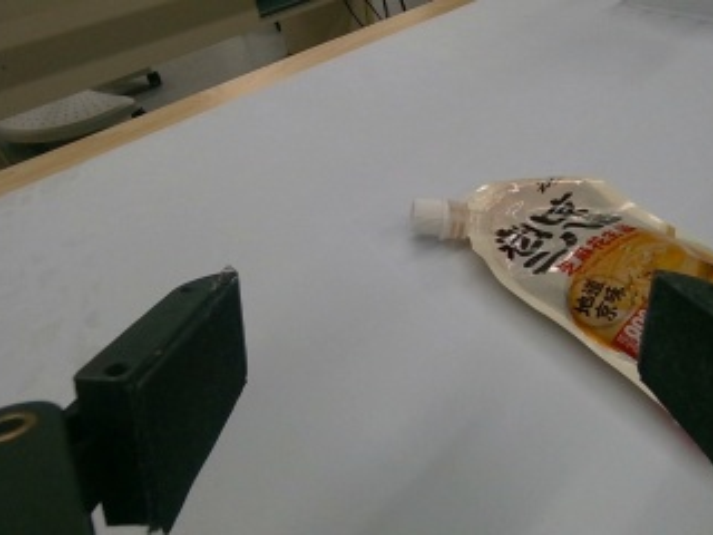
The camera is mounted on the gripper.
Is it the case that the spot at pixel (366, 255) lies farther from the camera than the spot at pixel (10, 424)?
Yes.
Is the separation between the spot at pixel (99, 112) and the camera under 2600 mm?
Yes.
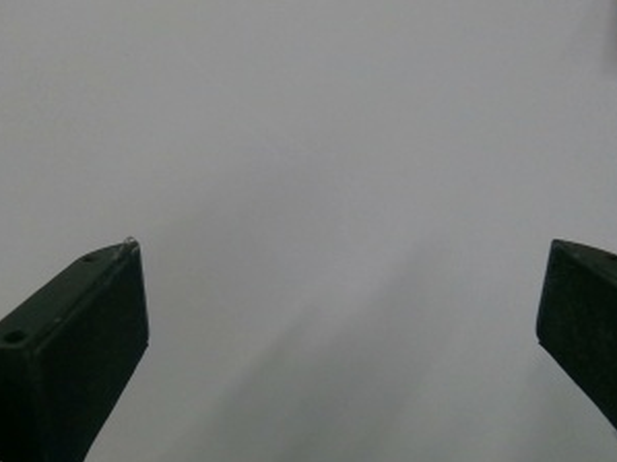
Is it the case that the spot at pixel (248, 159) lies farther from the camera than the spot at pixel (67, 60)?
No.
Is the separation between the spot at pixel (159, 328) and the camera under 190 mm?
Yes.
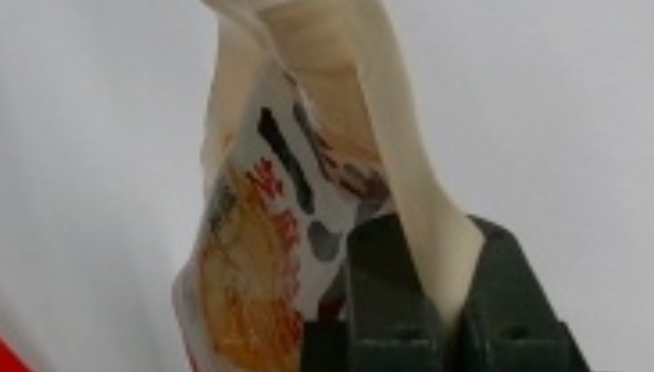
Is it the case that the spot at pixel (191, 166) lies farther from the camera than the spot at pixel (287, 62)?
Yes.
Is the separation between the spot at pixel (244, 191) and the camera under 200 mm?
Yes.
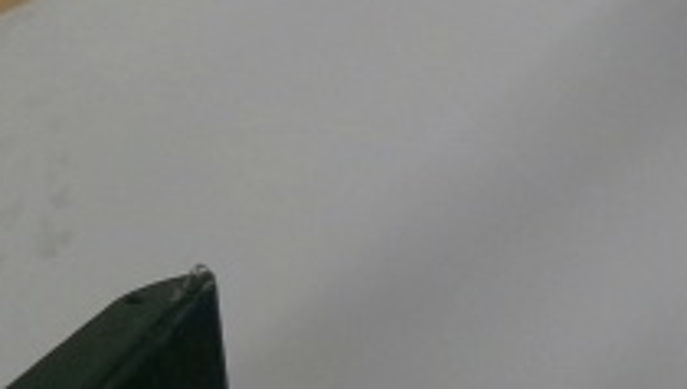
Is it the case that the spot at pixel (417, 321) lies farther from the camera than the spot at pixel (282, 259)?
No.
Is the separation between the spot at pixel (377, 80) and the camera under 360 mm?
Yes.
